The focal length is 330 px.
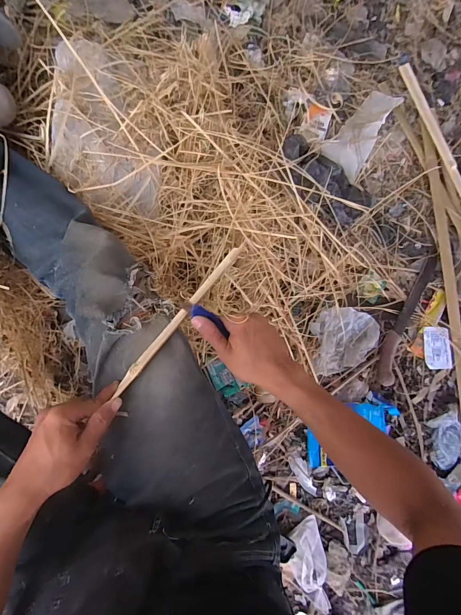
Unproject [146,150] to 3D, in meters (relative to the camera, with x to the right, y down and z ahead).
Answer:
(-0.156, -0.288, 0.628)

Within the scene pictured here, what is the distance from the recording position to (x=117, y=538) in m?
0.351

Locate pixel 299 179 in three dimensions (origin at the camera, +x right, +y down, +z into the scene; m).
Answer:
(0.145, -0.269, 0.726)

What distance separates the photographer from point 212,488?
434 millimetres

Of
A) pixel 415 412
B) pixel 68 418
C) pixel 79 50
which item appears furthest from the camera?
pixel 415 412

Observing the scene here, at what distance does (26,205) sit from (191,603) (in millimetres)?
578

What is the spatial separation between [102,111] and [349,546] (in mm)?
1048

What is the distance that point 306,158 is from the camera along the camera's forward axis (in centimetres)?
75.0

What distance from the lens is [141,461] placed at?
0.420 m

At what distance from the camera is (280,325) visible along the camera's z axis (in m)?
0.720

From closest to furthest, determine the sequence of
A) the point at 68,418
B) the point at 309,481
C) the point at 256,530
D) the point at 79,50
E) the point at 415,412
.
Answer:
the point at 68,418, the point at 256,530, the point at 79,50, the point at 309,481, the point at 415,412

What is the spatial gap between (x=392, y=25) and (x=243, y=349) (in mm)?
1098

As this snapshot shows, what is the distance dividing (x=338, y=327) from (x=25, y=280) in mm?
658

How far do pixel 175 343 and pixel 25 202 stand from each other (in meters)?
0.329

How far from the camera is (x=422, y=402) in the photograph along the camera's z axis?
2.703 ft

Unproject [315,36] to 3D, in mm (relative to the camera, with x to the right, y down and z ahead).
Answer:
(216, -688, 891)

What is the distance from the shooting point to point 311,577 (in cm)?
70.7

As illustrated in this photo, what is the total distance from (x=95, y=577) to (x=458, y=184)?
1.120 metres

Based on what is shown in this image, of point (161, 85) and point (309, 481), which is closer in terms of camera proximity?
point (161, 85)

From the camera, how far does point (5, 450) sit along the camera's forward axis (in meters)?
0.414

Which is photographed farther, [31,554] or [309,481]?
[309,481]

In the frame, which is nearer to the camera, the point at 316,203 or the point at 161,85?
the point at 161,85

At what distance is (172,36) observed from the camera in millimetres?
765
